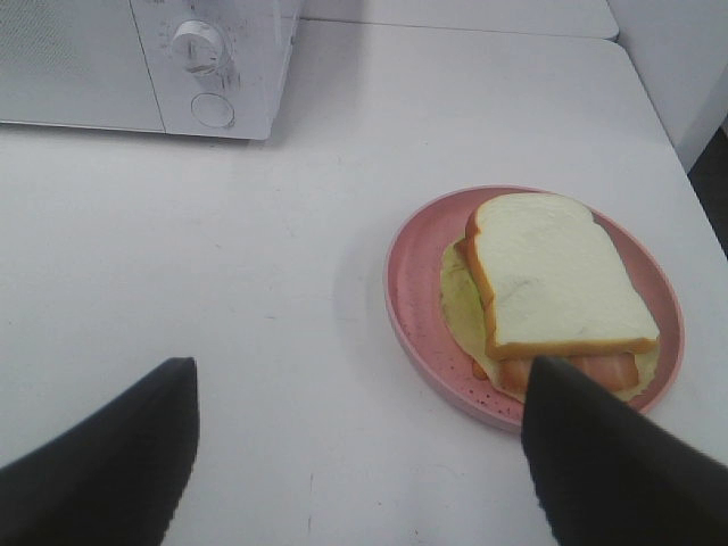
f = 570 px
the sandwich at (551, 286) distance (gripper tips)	293 mm
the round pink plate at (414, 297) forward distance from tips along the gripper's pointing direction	283 mm
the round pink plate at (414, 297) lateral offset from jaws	44 mm right
